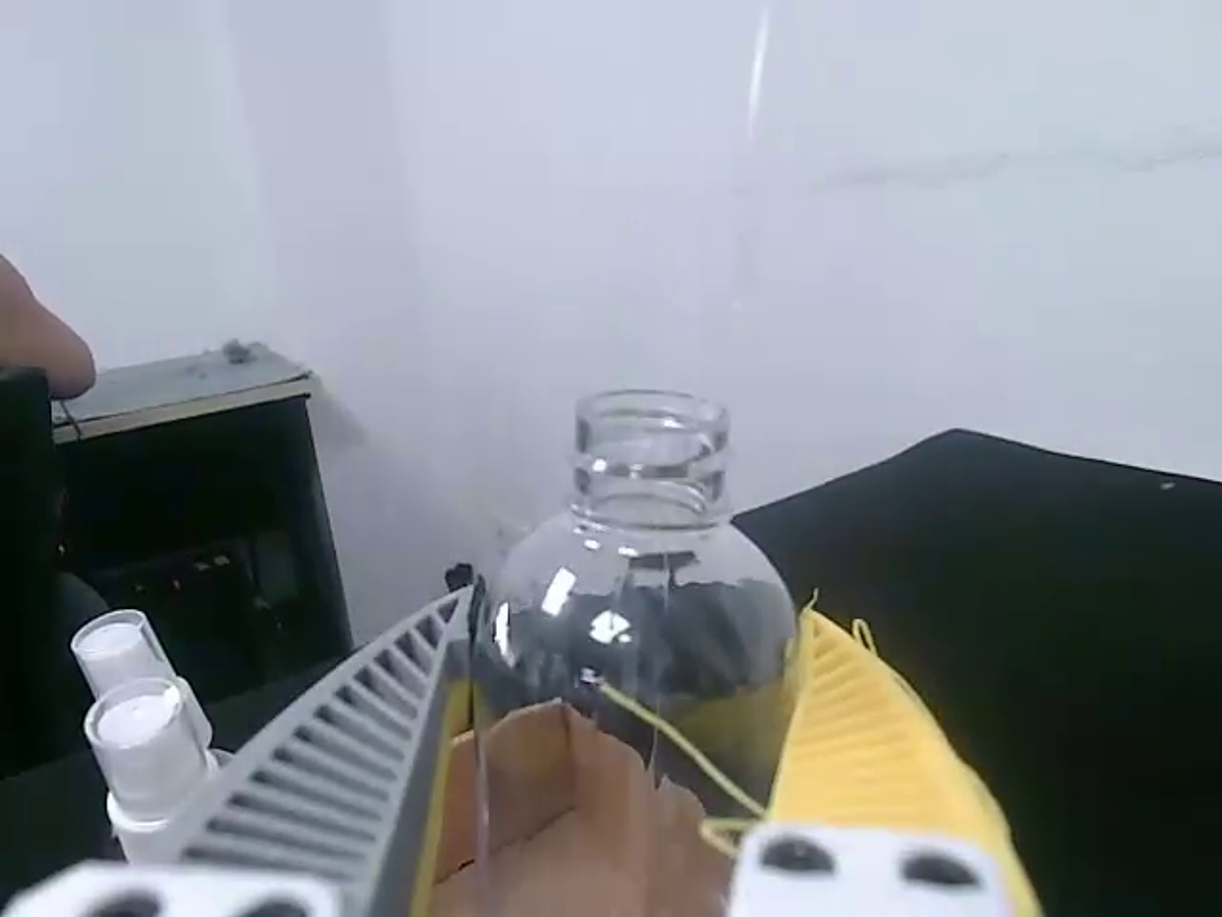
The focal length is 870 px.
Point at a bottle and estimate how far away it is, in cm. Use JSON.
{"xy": [634, 621], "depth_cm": 11.8}
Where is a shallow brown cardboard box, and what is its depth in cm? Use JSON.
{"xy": [592, 841], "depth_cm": 12.1}
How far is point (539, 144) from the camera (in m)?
1.078
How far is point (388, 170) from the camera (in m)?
1.347
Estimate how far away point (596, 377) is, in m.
1.105
